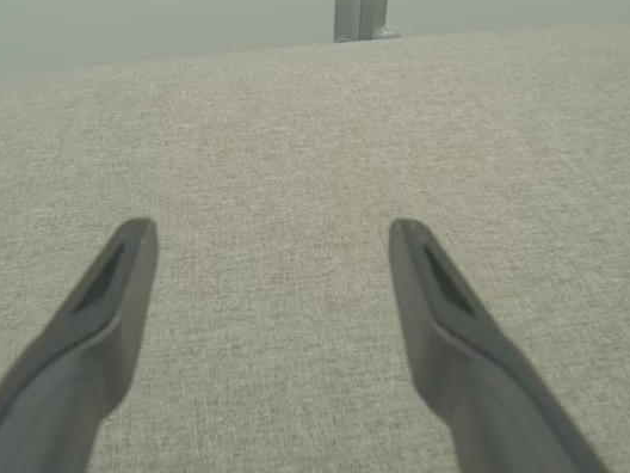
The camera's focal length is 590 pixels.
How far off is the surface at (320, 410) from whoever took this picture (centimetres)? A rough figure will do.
About 18 cm.
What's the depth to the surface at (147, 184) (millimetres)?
About 259 mm.
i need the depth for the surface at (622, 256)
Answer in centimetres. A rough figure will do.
About 23 cm.
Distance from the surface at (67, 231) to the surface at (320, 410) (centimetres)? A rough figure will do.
About 13 cm.
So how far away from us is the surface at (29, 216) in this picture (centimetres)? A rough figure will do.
About 24 cm.
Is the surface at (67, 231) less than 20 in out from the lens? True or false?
True.
